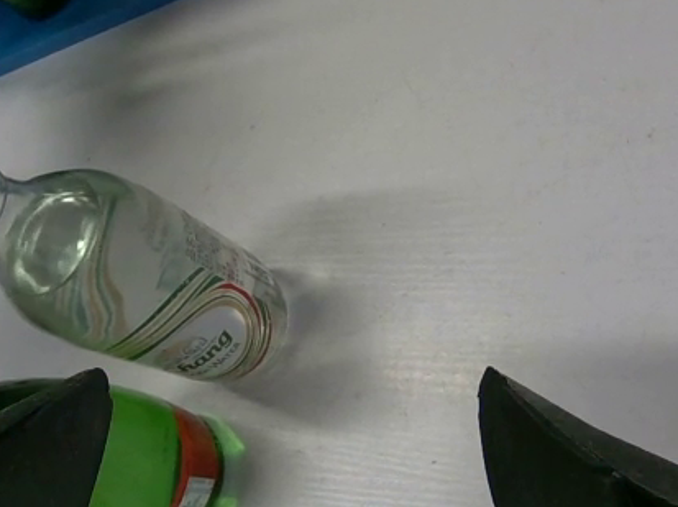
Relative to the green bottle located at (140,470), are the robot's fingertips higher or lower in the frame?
higher
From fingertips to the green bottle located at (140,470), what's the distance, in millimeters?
131 mm
